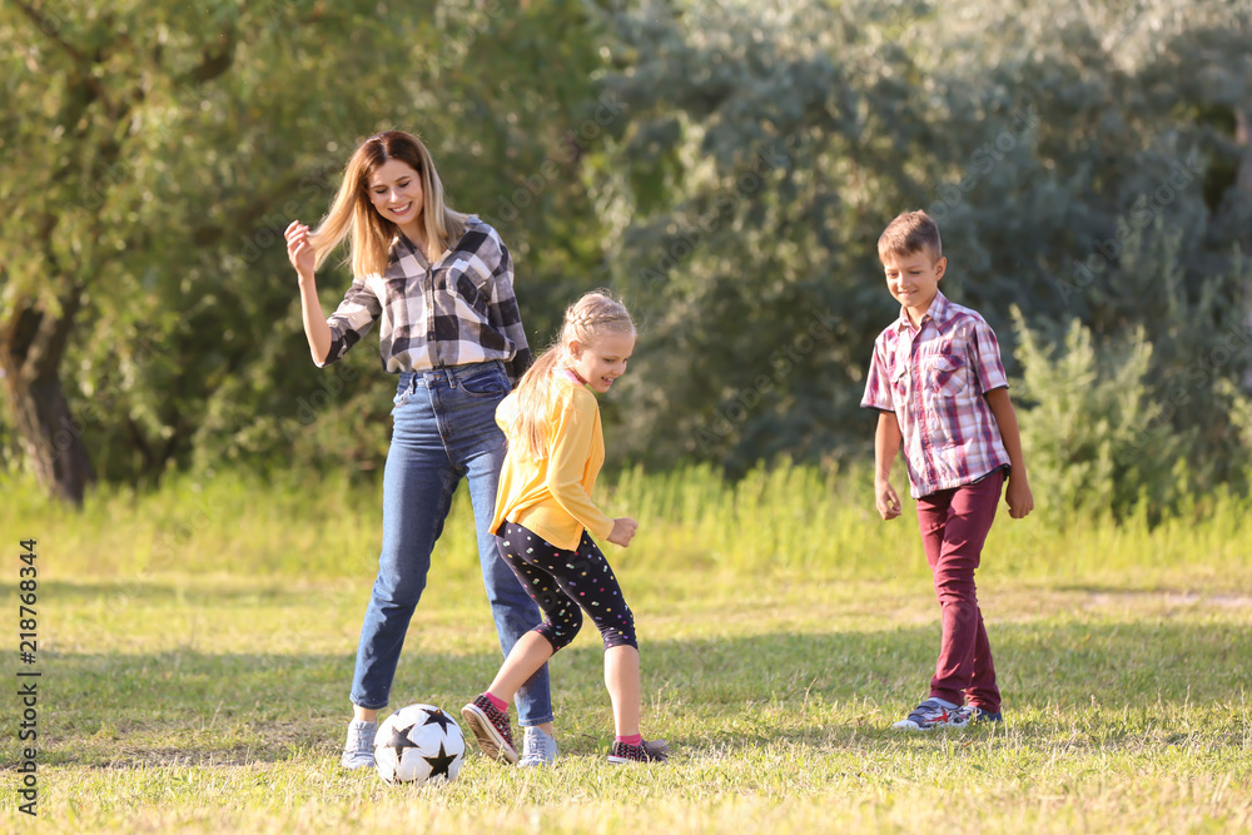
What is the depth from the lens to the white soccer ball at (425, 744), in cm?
839.1
